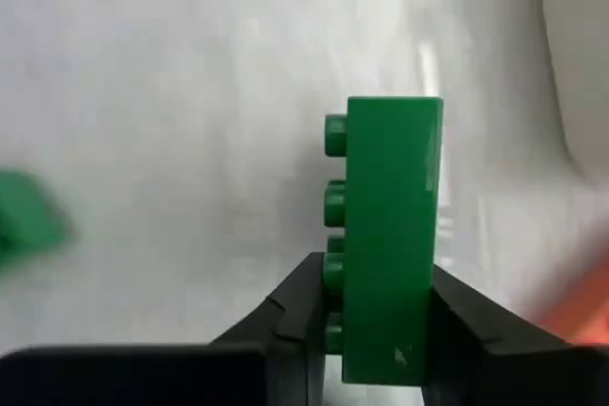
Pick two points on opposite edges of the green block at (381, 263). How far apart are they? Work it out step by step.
Physical size ≈ 6.2 cm
Edge pixels: (380, 383), (384, 98)
Apparent size = √((384 − 380)² + (383 − 98)²) = 285 px
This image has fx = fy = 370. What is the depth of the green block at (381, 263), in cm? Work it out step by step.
Depth = focal length × physical size / apparent size = 370 × 6.2 / 285 = 8.0 cm
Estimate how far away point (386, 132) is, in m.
0.076
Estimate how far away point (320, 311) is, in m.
0.074
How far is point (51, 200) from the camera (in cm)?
14.6
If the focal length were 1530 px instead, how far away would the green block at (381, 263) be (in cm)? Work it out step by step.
Depth = focal length × physical size / apparent size = 1530 × 6.2 / 285 = 33.3 cm
